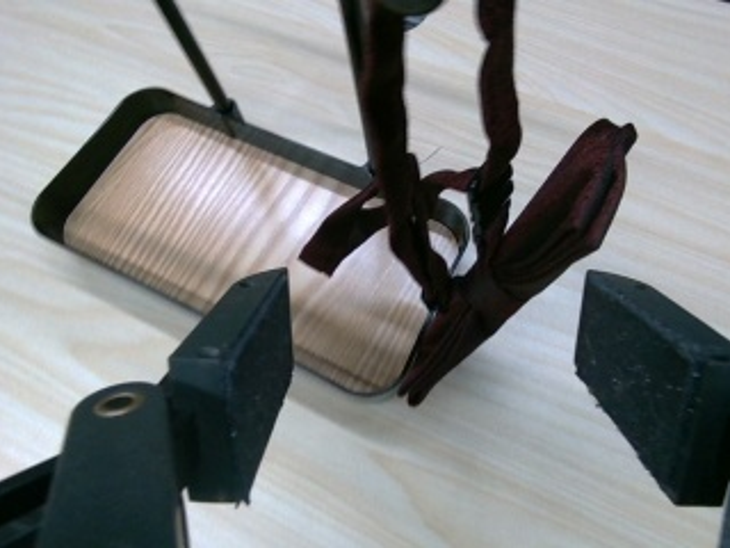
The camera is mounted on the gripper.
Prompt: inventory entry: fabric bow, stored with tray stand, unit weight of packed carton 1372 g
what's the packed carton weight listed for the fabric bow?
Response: the packed carton weight is listed as 1372 g.

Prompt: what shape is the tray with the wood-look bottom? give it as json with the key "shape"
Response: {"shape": "rounded rectangle"}

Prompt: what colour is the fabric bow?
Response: dark red

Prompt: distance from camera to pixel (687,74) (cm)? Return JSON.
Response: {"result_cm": 28.7}

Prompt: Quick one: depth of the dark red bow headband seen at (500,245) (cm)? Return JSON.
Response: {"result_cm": 14.4}

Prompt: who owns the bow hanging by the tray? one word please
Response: unknown

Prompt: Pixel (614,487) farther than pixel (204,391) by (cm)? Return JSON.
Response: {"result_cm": 13.7}

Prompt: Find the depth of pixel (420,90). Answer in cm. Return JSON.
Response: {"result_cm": 29.8}

